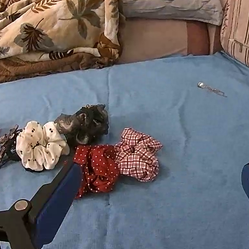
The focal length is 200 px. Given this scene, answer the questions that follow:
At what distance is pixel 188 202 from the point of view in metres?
0.24

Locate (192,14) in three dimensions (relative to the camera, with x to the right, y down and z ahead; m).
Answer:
(0.228, -0.389, 0.593)

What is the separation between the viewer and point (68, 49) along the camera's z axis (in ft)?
2.03

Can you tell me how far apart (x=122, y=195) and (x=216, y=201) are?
0.13m

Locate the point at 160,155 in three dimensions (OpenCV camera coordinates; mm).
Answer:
(58, 50, 318)

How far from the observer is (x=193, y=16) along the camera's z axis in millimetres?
601

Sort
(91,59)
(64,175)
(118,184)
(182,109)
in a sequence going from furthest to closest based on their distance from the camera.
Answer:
1. (91,59)
2. (182,109)
3. (118,184)
4. (64,175)

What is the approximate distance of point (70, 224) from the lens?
232 mm

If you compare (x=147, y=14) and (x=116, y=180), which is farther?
(x=147, y=14)

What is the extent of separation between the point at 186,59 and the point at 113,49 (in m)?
0.26

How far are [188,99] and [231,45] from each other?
0.33 meters

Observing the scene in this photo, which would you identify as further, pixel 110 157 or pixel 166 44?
pixel 166 44

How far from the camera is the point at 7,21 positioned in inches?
23.13

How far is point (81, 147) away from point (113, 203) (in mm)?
95

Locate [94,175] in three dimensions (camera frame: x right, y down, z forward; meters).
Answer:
(-0.042, 0.069, 0.263)

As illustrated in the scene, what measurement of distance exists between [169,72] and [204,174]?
0.38 m

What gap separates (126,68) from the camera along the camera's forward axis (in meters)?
0.61

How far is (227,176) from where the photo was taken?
26.1 cm

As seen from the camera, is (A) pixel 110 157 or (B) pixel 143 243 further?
(A) pixel 110 157

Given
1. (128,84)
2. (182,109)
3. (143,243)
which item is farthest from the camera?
(128,84)

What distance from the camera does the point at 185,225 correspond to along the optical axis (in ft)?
0.70

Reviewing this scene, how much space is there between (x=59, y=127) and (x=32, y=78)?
1.366 feet

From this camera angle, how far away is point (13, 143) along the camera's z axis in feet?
1.00
